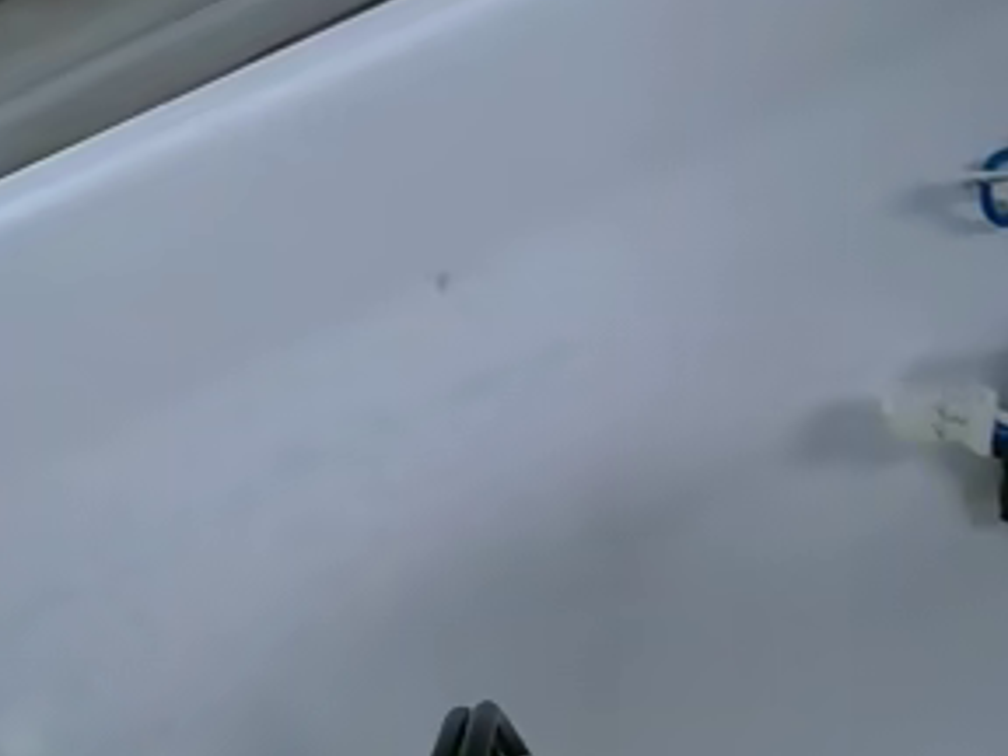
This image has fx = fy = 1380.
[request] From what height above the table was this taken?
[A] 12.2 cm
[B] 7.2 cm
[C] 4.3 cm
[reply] [A]
